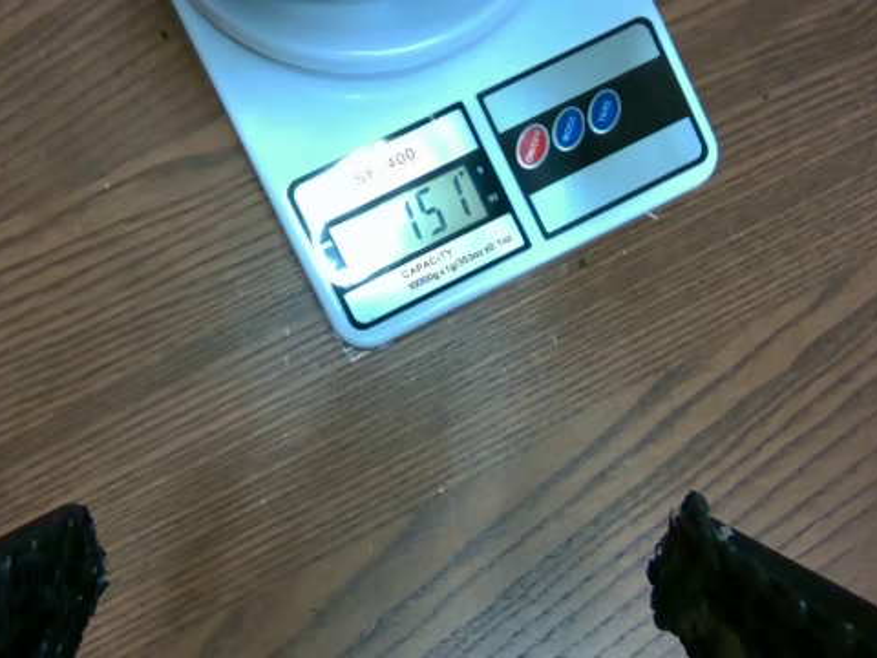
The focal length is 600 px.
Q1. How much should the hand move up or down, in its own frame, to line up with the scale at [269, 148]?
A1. 0.039 m up

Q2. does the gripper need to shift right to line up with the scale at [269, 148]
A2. no

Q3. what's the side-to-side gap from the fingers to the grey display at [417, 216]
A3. 0.009 m to the right

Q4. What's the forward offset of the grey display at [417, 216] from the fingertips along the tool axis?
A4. 0.130 m

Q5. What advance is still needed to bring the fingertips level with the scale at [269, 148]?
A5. 0.138 m

